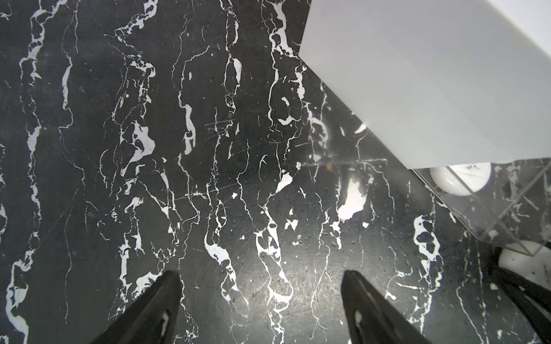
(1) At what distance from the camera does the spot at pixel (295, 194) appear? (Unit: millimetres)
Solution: about 232 mm
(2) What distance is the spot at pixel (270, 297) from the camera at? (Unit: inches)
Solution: about 8.9 in
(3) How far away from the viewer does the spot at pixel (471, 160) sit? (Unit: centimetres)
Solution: about 16.2 cm
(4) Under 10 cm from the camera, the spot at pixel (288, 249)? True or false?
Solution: false
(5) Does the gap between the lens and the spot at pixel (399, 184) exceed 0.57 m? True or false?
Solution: false
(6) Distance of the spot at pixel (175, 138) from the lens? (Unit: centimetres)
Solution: about 22.9 cm
